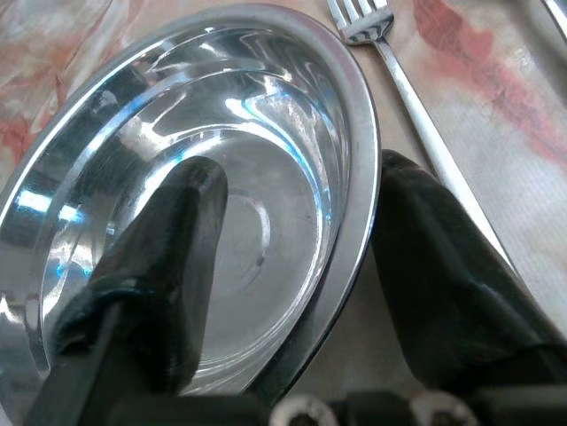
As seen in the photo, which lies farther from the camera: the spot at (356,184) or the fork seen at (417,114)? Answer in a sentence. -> In this photo, of the spot at (356,184) and the fork seen at (417,114), the more distant one is the fork seen at (417,114).
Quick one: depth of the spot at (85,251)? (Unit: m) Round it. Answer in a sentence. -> From the lens, the spot at (85,251) is about 0.15 m away.
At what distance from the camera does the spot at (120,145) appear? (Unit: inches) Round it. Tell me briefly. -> The spot at (120,145) sits 6 in from the camera.
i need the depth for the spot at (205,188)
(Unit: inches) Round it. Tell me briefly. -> The depth of the spot at (205,188) is 3 in.
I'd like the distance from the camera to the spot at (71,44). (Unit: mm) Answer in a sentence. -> From where the picture was taken, the spot at (71,44) is about 284 mm away.
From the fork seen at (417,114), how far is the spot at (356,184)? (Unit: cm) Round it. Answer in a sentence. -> distance from the fork seen at (417,114) to the spot at (356,184) is roughly 5 cm
